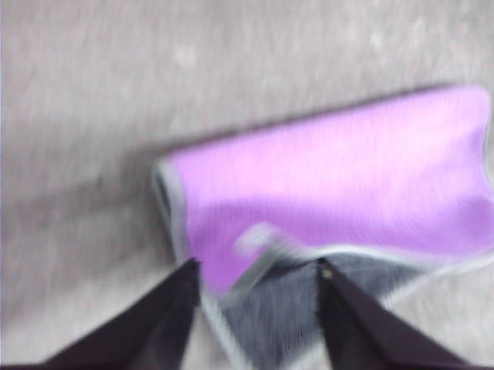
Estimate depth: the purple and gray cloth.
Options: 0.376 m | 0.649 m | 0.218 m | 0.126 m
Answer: 0.218 m
